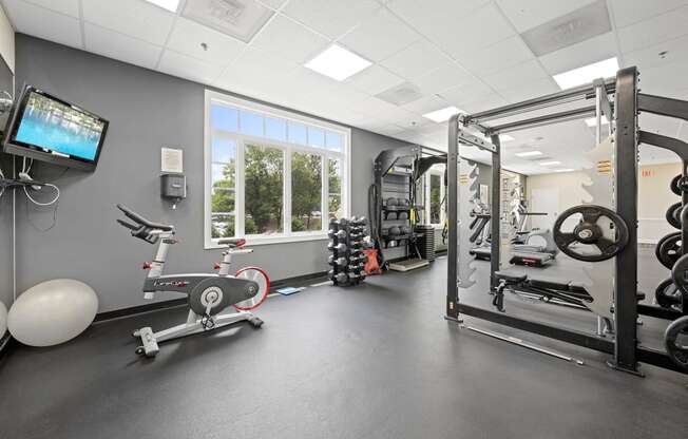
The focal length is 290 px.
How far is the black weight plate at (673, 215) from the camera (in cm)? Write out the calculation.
Edges: (678, 201), (676, 228)
Actual size ≈ 31.6 cm
Size in the image = √((678 - 676)² + (228 - 201)²) = 27 px
Depth = focal length · actual size / size in the image = 290 · 31.6 / 27 = 339.4 cm
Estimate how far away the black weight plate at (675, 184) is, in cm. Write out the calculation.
Edges: (678, 174), (677, 195)
Actual size ≈ 25.0 cm
Size in the image = √((678 - 677)² + (195 - 174)²) = 21 px
Depth = focal length · actual size / size in the image = 290 · 25.0 / 21 = 345.2 cm
